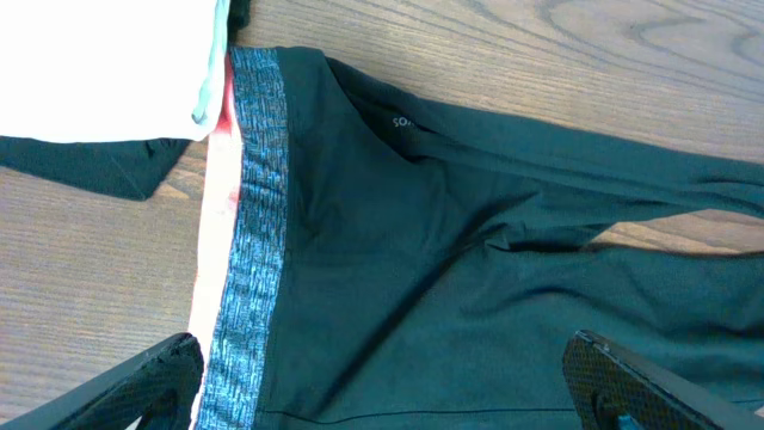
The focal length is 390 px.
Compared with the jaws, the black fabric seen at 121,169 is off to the left.
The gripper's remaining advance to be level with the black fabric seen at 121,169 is 19.1 cm.
